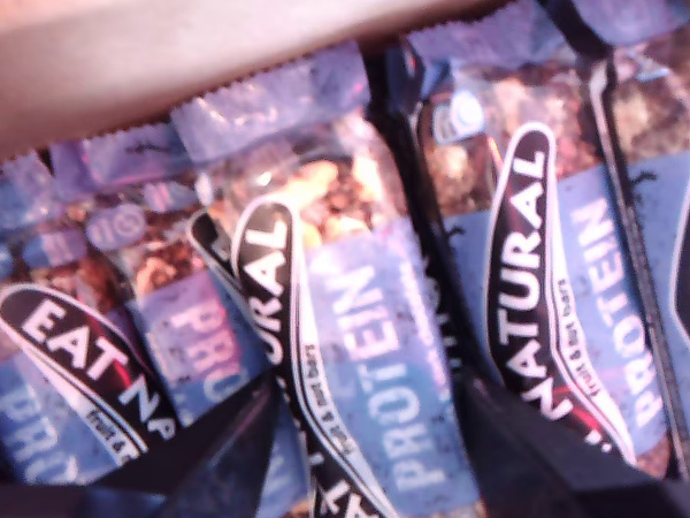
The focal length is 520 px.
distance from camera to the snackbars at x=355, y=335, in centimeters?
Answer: 11.3 centimeters
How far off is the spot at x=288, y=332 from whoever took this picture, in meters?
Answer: 0.114 meters
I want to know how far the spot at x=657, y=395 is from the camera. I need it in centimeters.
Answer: 11.8 centimeters
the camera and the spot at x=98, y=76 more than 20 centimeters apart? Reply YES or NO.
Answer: NO
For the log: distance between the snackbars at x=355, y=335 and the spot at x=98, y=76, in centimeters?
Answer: 6.8 centimeters
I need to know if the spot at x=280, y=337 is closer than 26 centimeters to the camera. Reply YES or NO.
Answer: YES
